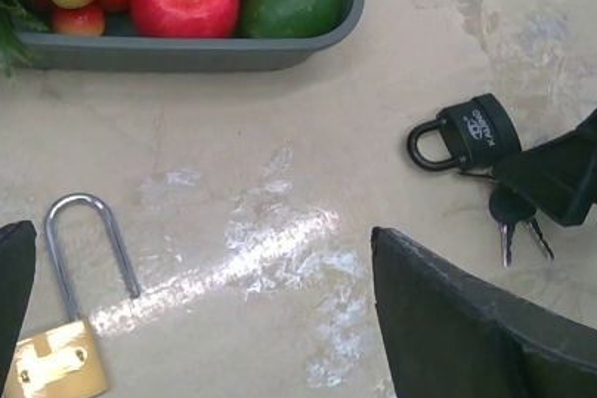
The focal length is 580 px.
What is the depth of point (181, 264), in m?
0.392
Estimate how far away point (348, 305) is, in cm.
40.4
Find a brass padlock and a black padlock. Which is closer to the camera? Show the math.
Brass padlock: pixel (56, 372), depth ≈ 33.8 cm
Black padlock: pixel (478, 130), depth ≈ 45.5 cm
Compare the depths: 33.8 < 45.5
Closer: brass padlock
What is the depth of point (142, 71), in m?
0.438
